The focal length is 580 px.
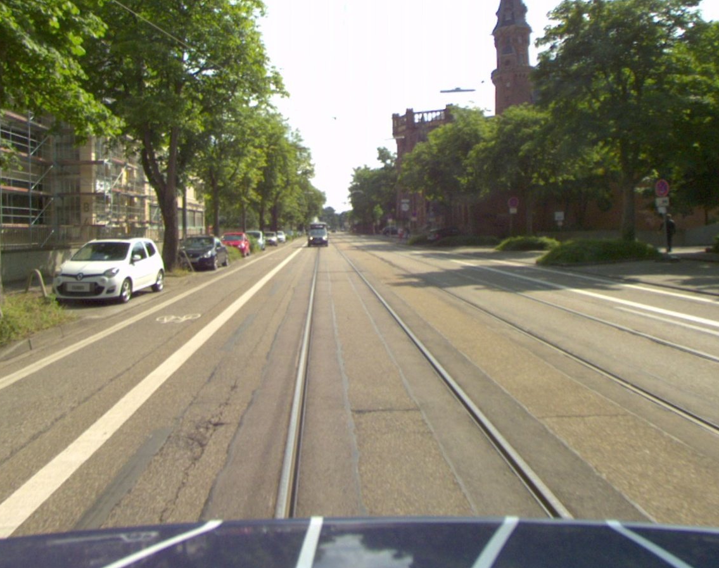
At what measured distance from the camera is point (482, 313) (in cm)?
1073

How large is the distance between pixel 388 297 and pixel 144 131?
11.0 m

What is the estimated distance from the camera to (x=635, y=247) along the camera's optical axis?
67.0 ft

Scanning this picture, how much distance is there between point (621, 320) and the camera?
9914 mm

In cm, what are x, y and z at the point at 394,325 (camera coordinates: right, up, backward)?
(54, -66, -979)

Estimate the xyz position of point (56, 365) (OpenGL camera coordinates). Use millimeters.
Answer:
(-4064, -1076, -7540)

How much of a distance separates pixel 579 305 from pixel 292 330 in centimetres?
577

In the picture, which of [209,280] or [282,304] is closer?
[282,304]

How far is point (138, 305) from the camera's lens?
43.9ft

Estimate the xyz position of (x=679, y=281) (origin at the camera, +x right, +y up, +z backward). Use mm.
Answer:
(7956, 130, -15198)

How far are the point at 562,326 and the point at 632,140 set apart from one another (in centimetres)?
1435

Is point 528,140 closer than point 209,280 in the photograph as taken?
No

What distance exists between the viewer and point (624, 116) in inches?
774

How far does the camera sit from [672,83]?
786 inches

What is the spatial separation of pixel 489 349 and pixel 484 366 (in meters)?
0.85

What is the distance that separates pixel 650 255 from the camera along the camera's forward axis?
20.5m

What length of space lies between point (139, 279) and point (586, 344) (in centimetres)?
1005

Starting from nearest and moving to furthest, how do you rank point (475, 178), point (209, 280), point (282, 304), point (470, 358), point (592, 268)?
point (470, 358), point (282, 304), point (592, 268), point (209, 280), point (475, 178)

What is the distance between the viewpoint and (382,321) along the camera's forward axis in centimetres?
1007

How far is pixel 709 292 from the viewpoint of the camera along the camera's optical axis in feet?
42.9

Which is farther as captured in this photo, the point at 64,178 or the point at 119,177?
the point at 119,177

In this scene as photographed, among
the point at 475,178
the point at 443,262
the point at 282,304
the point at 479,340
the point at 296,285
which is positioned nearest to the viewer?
the point at 479,340

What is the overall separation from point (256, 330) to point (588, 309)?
20.3 feet
